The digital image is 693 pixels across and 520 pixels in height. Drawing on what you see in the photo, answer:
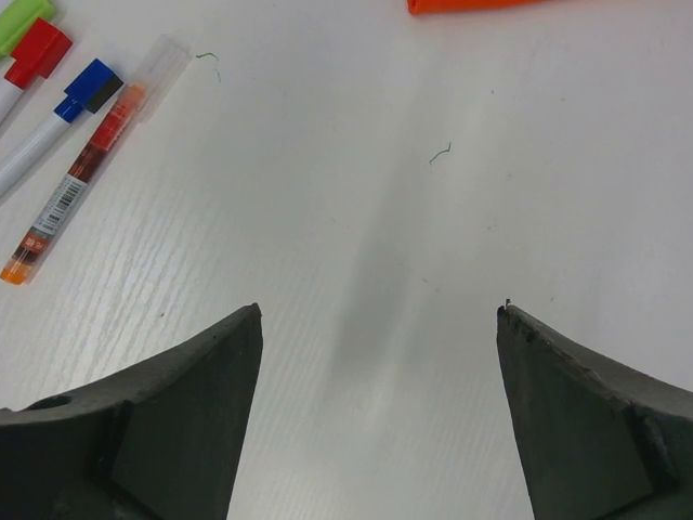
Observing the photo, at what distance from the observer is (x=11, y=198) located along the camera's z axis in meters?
0.238

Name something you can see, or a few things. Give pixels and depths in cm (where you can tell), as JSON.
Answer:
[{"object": "green cap", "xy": [13, 23], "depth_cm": 23.5}, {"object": "clear cap", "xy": [164, 60]}, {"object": "red cap", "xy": [35, 52], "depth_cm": 23.4}, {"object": "blue cap", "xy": [94, 85], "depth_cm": 23.3}]

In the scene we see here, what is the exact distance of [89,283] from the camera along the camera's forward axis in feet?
0.790

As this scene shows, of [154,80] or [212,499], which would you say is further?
[154,80]

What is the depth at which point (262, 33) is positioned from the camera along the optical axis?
0.831 feet

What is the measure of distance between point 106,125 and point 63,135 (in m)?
0.023

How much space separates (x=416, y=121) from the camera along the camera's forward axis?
10.23 inches

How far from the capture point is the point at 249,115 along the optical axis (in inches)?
9.89

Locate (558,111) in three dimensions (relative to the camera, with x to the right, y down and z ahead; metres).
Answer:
(0.126, -0.089, 0.268)

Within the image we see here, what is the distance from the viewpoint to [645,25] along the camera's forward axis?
0.276 meters

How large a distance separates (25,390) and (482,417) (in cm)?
23.3

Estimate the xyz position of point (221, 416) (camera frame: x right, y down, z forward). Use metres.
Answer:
(-0.029, 0.037, 0.114)

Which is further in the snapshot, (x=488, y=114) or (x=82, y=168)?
(x=488, y=114)

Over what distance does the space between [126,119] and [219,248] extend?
78mm

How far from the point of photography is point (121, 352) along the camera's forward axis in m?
0.241

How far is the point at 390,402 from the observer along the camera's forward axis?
253 mm

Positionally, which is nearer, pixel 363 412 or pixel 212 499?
pixel 212 499

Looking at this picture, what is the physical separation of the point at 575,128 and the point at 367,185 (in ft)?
0.431
